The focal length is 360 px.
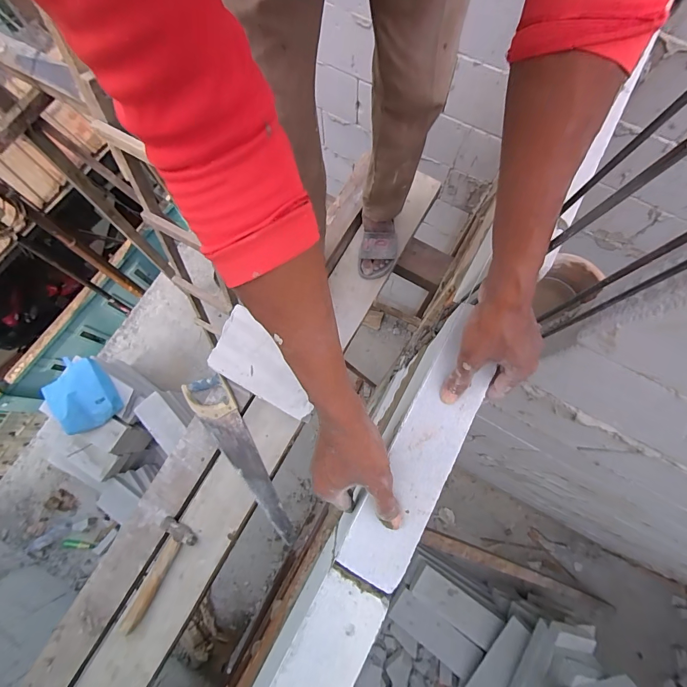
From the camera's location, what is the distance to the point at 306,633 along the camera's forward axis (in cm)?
37.8

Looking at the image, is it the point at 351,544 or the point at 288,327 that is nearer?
the point at 288,327

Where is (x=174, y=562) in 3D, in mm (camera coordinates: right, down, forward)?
(-465, 602, 988)

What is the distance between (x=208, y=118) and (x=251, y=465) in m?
0.964

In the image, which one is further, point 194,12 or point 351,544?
point 351,544

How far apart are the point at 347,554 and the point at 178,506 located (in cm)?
82.9

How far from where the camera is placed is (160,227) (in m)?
1.681

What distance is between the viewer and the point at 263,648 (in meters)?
0.542

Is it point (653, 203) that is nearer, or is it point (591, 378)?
point (591, 378)

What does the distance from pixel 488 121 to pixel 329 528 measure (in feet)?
4.288

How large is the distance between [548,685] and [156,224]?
10.062 ft

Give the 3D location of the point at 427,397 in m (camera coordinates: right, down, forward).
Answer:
(0.101, 0.065, 0.434)

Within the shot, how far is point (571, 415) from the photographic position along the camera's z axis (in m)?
0.632

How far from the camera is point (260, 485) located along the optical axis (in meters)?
1.011

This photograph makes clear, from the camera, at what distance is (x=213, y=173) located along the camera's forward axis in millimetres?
239

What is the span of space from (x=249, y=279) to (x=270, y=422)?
835 millimetres

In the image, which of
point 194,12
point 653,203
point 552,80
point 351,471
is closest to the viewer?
point 194,12

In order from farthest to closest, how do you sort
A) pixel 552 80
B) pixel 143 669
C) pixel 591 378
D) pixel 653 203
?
pixel 653 203, pixel 143 669, pixel 591 378, pixel 552 80

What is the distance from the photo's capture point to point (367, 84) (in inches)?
52.43

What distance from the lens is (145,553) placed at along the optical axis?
100.6 centimetres

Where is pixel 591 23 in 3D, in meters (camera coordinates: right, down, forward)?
(0.162, -0.208, 0.234)

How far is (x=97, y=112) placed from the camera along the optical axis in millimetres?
1294

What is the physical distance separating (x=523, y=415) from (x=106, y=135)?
5.306 feet
